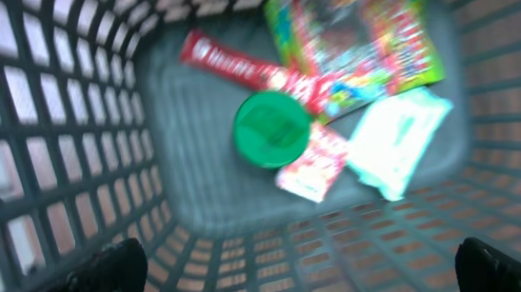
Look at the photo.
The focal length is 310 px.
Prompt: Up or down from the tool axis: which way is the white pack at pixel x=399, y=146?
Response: Down.

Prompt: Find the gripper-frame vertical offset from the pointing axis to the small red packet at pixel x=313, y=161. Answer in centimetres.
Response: 8.0 centimetres down.

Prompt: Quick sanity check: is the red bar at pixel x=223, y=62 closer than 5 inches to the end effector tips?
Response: No.

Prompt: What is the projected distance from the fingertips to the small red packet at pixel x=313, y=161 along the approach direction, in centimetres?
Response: Approximately 20.6 centimetres.

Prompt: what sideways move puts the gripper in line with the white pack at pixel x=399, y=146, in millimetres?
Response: 104 millimetres to the right.

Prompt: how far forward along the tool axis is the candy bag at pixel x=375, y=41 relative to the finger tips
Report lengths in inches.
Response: Approximately 10.4 inches.

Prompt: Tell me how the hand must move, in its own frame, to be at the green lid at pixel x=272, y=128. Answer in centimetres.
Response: 2.6 centimetres to the left; 2.8 centimetres down; 16.6 centimetres forward.

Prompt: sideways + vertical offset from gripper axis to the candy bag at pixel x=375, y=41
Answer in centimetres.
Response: 7.4 centimetres to the right; 2.9 centimetres up.

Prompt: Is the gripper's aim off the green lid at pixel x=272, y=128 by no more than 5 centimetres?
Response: Yes.

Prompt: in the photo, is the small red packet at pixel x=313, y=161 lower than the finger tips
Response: No.

